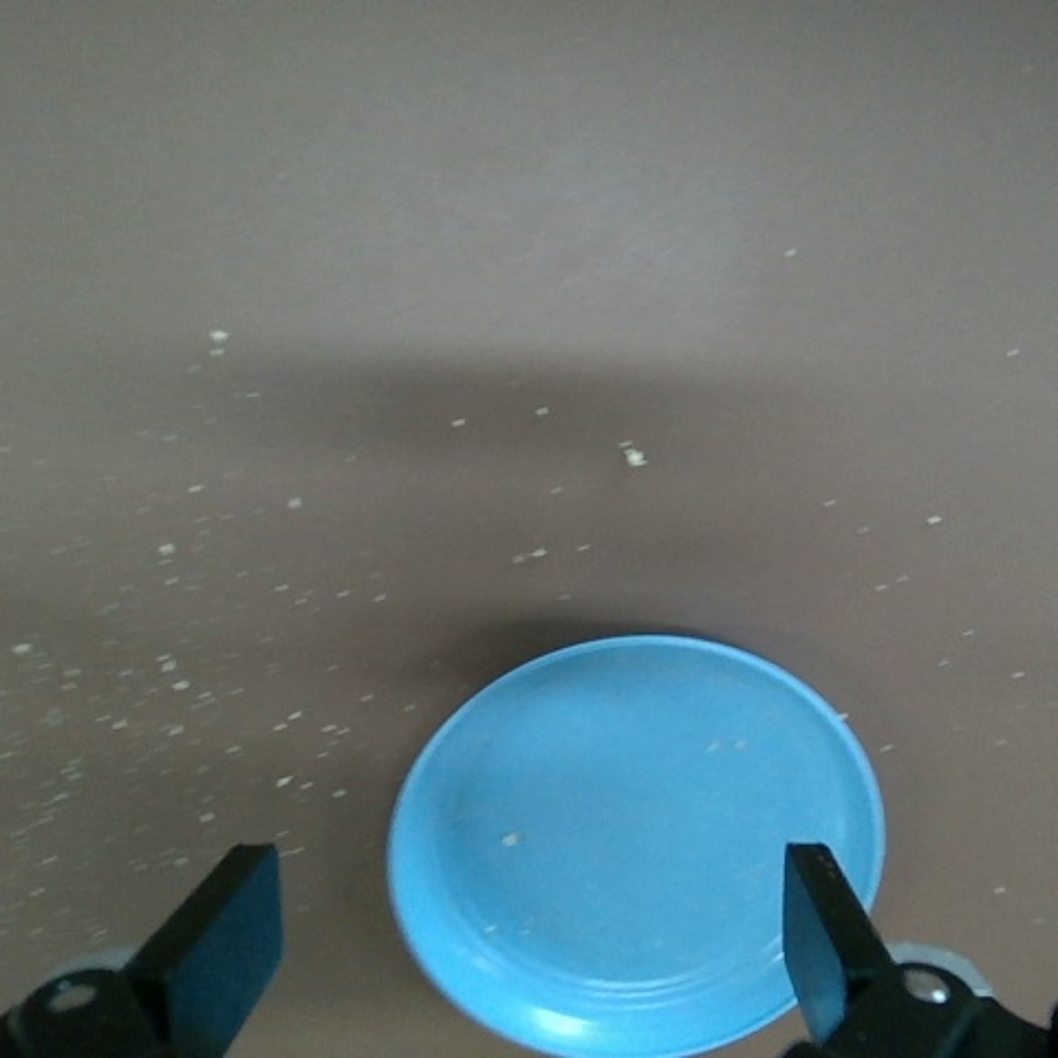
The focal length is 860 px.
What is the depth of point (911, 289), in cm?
31.5
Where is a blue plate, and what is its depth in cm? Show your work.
Position in the image: (594, 825)
Opposite edges: (391, 846), (882, 846)
Apparent span = 882 - 391 = 491 px
Actual span ≈ 19.7 cm
Depth = focal length × actual span / apparent span = 860 × 19.7 / 491 = 34.5 cm
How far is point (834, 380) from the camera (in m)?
0.32
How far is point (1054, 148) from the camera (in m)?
0.31
